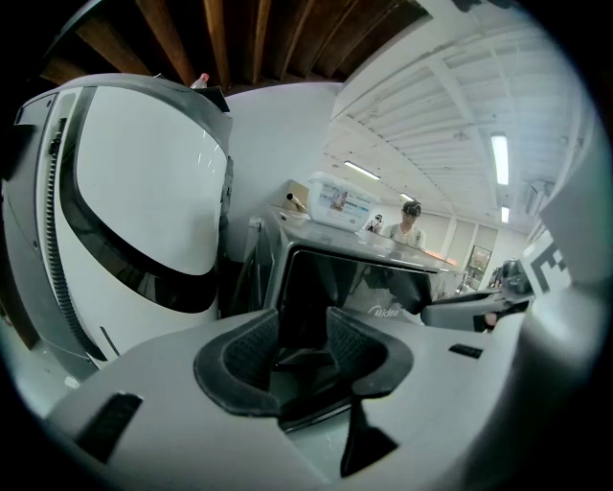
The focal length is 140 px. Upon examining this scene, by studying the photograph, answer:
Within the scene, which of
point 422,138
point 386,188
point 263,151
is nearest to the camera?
point 263,151

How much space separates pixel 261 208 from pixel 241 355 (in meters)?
1.48

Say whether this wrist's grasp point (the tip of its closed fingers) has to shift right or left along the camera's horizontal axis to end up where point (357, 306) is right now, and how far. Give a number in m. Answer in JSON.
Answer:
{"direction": "right", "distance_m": 0.042}

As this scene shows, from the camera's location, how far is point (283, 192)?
1.46 metres

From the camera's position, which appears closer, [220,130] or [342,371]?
[342,371]

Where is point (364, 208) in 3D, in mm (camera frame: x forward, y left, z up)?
(305, -132, 75)

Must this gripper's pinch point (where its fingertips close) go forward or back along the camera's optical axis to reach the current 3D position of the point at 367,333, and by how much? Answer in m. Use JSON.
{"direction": "back", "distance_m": 0.040}

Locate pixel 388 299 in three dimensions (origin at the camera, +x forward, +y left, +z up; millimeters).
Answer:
(133, -87, -60)

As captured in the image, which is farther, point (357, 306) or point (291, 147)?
point (291, 147)

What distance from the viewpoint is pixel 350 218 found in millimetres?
306

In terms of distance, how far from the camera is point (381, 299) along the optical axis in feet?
0.43

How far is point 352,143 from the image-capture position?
8.939 ft

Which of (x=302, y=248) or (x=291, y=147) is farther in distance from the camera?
(x=291, y=147)

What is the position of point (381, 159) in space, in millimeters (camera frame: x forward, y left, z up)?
(3007, -1867, 2019)

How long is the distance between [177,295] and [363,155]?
403.5cm

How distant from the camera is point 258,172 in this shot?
1.29 m

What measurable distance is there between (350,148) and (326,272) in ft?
12.37

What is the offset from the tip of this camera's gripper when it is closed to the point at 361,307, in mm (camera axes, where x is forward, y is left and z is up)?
(17, -46, -10)

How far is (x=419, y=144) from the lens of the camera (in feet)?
6.22

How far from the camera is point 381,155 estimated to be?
2.83m

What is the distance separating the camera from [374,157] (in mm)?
3048

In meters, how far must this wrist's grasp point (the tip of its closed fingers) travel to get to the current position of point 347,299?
0.03

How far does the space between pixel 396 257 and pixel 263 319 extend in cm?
13.8

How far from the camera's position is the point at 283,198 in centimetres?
148.6

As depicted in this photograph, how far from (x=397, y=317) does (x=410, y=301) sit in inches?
1.00

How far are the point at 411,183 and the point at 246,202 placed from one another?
4.61 m

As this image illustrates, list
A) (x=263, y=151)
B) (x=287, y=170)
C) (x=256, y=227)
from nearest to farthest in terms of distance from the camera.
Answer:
(x=256, y=227) → (x=263, y=151) → (x=287, y=170)
